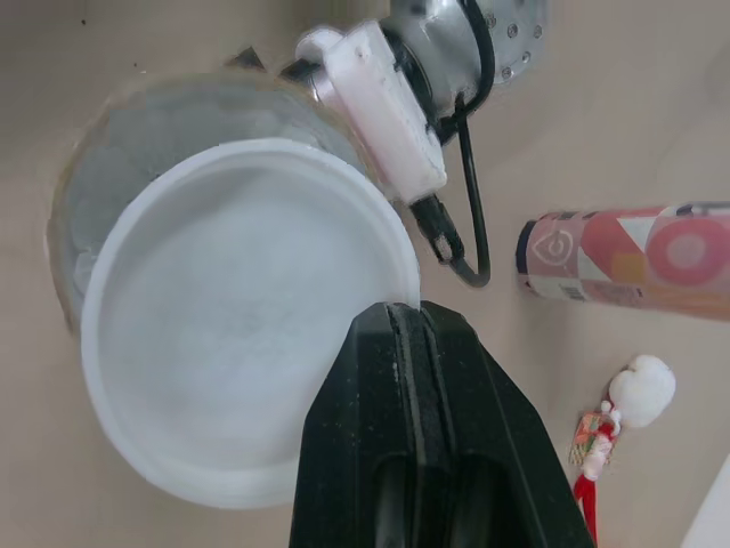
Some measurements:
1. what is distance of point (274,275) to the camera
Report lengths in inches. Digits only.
4.1
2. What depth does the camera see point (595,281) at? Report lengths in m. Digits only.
0.277
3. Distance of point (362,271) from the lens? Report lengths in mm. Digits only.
104
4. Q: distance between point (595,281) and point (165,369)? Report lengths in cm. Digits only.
26.0
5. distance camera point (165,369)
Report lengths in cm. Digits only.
9.5
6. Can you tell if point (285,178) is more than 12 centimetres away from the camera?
Nope.
